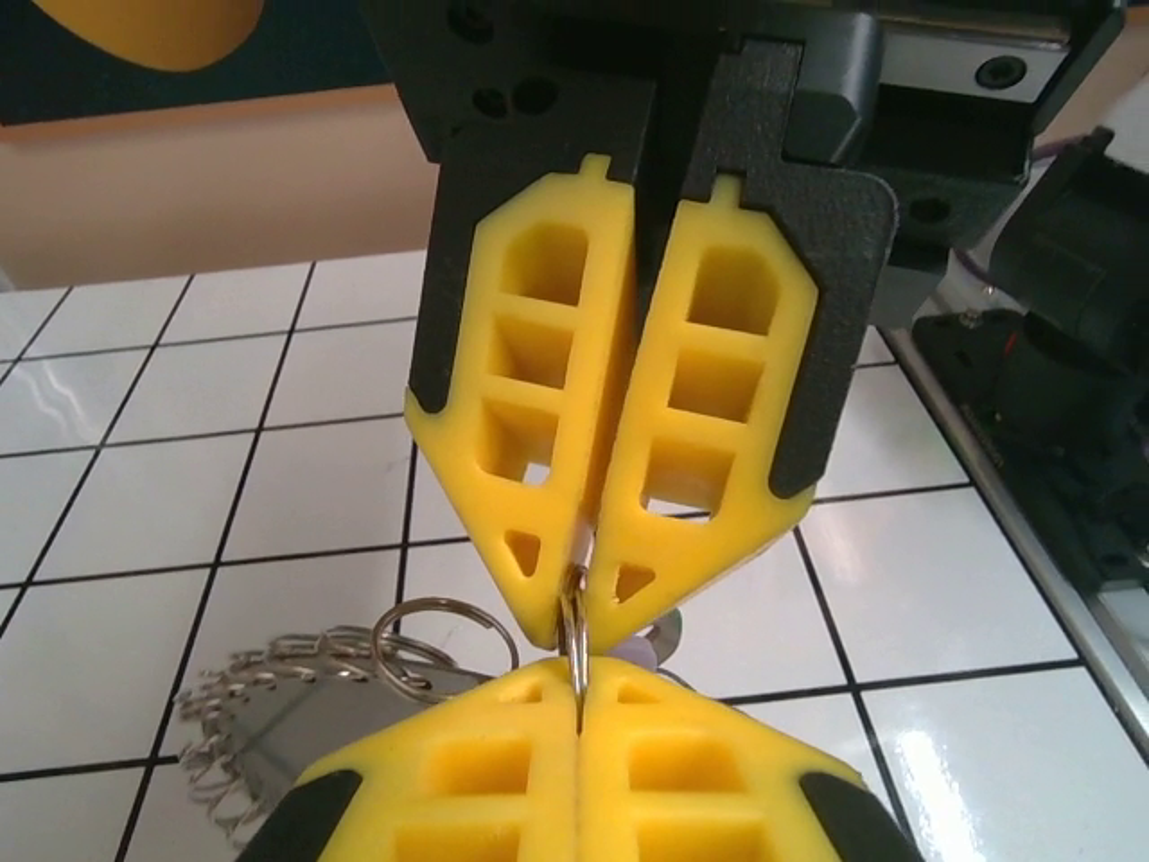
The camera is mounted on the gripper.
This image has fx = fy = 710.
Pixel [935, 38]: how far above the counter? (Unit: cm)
26.4 cm
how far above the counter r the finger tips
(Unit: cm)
20.6 cm
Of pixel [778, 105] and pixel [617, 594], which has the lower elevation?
pixel [617, 594]
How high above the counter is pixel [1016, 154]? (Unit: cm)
24.6 cm
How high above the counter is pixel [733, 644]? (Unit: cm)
0.0 cm
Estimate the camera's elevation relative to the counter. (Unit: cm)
29.7 cm
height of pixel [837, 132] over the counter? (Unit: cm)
25.9 cm
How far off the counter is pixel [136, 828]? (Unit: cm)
0.0 cm
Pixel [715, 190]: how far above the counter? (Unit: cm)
25.4 cm
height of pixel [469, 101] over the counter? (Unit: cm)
25.6 cm
